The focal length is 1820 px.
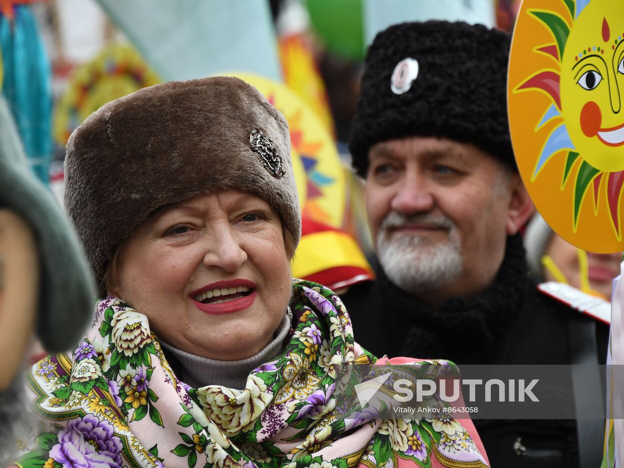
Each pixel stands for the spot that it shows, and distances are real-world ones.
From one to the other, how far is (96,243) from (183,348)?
0.30 m

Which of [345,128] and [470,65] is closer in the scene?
[470,65]

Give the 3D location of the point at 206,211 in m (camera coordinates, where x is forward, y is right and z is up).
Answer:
(3.97, -0.23, 0.05)

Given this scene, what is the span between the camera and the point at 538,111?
428 centimetres

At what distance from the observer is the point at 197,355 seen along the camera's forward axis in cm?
399

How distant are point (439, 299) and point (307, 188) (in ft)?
3.72

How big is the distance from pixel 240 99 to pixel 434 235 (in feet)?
7.62

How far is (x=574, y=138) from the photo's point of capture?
4.20m

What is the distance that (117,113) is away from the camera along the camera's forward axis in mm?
3925

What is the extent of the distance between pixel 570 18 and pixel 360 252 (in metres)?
2.85

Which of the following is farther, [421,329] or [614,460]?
[421,329]

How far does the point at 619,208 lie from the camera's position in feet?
13.7

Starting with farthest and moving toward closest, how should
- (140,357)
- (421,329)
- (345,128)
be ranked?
1. (345,128)
2. (421,329)
3. (140,357)

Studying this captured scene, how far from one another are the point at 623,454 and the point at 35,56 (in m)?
6.61

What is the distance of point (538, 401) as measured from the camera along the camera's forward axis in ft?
18.1

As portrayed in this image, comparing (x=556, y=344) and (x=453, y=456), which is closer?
(x=453, y=456)

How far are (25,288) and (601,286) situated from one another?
5866 millimetres

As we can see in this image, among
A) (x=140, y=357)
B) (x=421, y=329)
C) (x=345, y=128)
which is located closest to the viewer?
(x=140, y=357)

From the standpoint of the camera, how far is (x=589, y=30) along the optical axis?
13.7 ft

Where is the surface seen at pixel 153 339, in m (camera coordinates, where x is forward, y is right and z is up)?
(3.83, -0.33, -0.22)

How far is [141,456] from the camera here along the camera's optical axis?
3591 mm

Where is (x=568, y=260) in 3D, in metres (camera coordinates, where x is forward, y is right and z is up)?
(7.95, 1.12, -0.11)

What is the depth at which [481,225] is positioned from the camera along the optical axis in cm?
631
